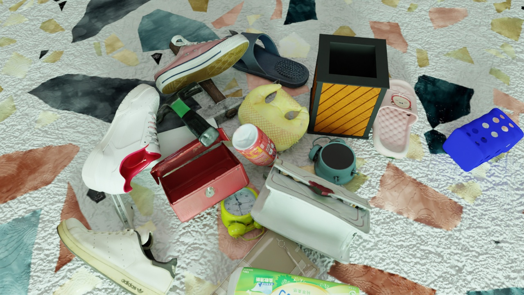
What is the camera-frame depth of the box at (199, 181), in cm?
73.6
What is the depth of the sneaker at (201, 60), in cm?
88.4
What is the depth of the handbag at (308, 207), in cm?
68.9
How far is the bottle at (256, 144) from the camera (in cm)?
76.2
